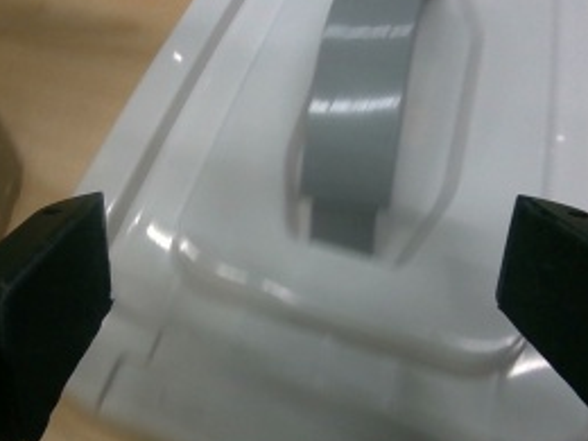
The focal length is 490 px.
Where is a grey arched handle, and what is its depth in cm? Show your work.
Position in the image: (360, 80)
Edges: (313, 83), (404, 104)
Size in pixels = √((404 - 313)² + (104 - 83)²) = 93 px
Real size ≈ 2.5 cm
Distance = focal length × real size / size in pixels = 490 × 2.5 / 93 = 13.2 cm
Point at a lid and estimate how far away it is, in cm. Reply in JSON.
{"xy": [286, 329], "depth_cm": 13.6}
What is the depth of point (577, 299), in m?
0.072
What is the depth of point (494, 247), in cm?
14.3
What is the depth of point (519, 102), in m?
0.170
